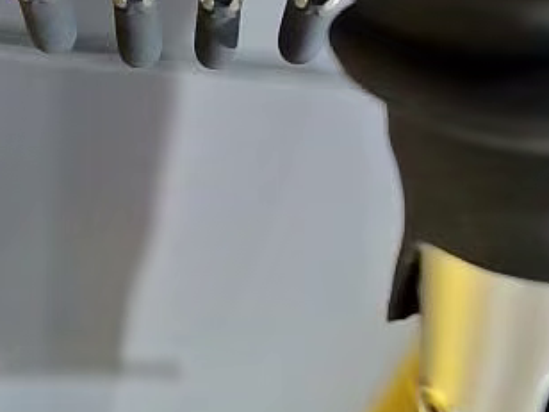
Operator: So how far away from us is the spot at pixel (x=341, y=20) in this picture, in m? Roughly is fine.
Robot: I'd estimate 0.07 m.
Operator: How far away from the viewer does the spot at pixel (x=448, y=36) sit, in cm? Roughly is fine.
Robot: I'd estimate 6 cm.
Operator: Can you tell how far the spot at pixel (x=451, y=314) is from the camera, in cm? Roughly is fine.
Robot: I'd estimate 9 cm.
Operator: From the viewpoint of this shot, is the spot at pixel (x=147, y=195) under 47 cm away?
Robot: No
